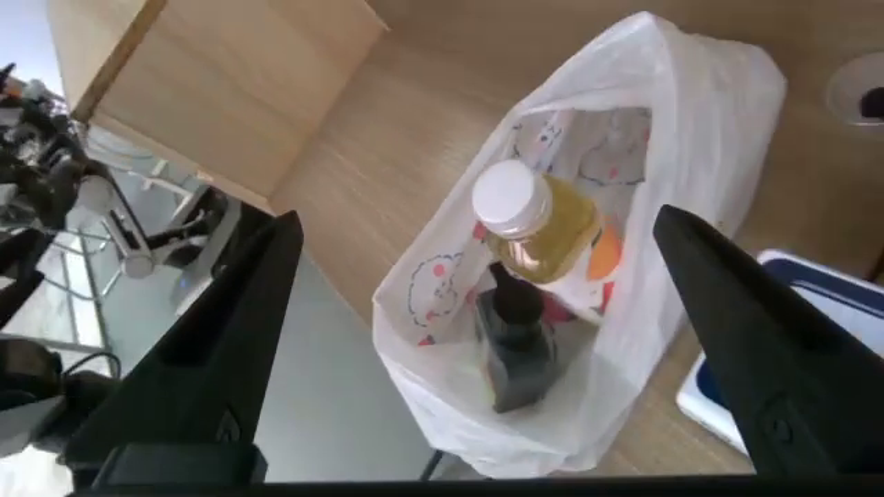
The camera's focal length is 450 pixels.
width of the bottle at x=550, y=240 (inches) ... 2.4
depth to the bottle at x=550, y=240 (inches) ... 10.1
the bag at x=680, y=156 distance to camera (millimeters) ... 287
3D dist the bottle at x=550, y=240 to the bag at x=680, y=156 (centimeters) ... 10.9
